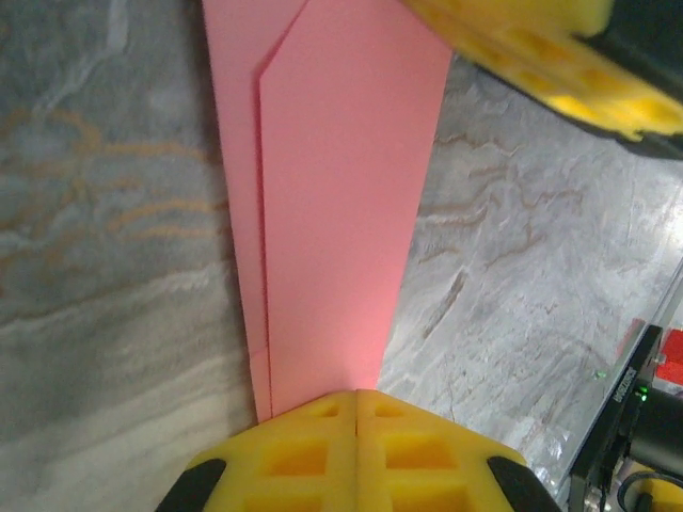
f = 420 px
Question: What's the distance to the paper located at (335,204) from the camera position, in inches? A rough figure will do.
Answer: 3

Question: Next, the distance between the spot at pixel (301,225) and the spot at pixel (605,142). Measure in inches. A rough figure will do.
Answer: 7

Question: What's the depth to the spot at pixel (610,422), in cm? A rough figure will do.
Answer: 31

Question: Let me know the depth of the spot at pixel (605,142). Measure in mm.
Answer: 190

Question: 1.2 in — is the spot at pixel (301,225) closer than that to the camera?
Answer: no

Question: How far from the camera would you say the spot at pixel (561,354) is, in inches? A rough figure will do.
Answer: 8

